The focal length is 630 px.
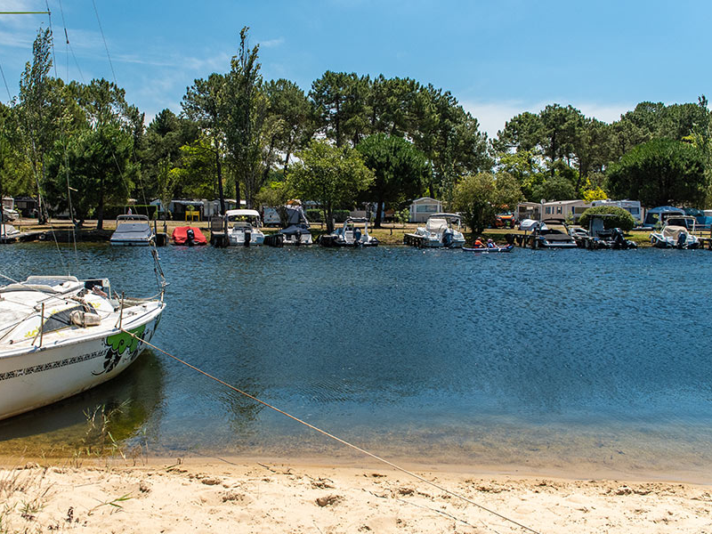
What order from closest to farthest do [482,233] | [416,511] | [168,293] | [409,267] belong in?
[416,511]
[168,293]
[409,267]
[482,233]

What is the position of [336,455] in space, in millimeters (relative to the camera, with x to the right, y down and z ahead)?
(-383, 3653, 12228)

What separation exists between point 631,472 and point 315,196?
6498cm

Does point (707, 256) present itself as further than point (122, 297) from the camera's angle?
Yes

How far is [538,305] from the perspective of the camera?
32122 millimetres

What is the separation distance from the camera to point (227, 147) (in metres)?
77.7

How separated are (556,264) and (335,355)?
38.2 m

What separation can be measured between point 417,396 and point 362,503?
7.27m

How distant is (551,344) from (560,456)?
10923 millimetres

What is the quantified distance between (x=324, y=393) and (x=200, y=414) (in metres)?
3.38

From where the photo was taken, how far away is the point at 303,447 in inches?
497

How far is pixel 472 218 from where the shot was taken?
77.0m

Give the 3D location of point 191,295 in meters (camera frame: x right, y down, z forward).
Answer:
(-8.35, 1.47, 31.36)

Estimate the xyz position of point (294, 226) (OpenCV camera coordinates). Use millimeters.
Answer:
(-6827, -4438, 68663)

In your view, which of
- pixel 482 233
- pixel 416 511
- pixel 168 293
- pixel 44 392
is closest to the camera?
pixel 416 511

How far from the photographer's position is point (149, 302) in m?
18.9

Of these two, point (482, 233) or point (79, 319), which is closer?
point (79, 319)

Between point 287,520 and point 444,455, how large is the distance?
485 cm

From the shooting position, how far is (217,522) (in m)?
8.19

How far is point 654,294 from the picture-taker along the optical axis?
37209 millimetres

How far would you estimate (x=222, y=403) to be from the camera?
49.8ft

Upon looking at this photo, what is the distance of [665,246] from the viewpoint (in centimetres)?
7269

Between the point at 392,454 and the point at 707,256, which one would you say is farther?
the point at 707,256
